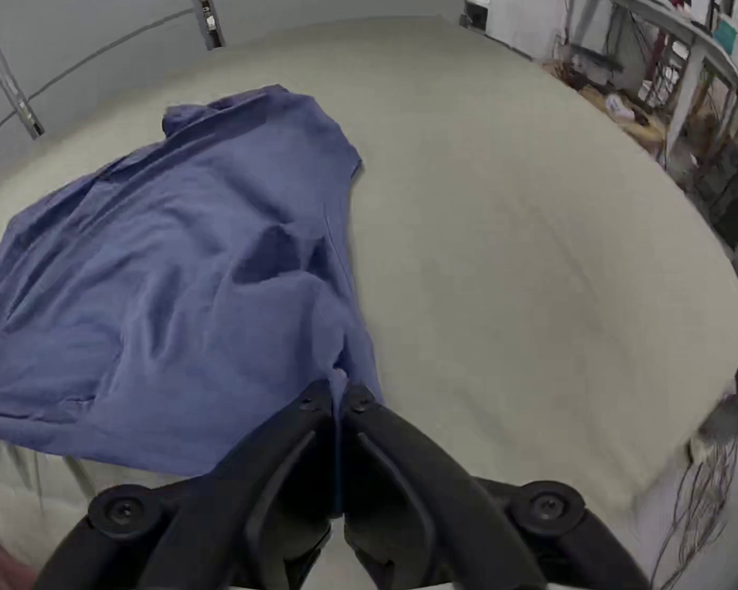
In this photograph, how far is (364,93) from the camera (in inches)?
15.14

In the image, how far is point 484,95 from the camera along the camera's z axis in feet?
1.265

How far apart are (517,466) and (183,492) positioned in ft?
0.648

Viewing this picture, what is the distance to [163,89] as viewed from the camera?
479 millimetres

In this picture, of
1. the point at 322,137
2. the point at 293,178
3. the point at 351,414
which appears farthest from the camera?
the point at 322,137

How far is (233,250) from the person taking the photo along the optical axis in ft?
0.742

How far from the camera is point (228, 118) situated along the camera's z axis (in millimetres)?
313

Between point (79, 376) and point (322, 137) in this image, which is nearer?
point (79, 376)

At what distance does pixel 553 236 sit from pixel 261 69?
0.596 m

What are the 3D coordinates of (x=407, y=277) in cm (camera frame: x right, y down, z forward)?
(3.1, -1.4, 23.8)

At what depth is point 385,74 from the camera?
0.419 meters

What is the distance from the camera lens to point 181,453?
0.153 meters

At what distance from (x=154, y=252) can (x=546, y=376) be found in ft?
1.133

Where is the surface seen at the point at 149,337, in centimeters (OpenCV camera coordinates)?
(-16.1, 3.7, 18.4)

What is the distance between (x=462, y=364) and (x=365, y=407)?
0.430 ft

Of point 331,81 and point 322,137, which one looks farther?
point 331,81

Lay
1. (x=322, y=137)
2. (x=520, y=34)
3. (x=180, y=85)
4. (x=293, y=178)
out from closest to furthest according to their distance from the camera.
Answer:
(x=293, y=178)
(x=322, y=137)
(x=180, y=85)
(x=520, y=34)

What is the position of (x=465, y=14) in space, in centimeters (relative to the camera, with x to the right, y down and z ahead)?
(56.1, -140.3, 104.7)

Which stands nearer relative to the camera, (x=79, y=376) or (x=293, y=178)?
(x=79, y=376)

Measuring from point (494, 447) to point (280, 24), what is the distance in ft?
4.756

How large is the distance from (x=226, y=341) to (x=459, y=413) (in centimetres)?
16.1

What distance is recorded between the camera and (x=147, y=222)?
9.72 inches

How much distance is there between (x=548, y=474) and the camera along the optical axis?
0.165 meters
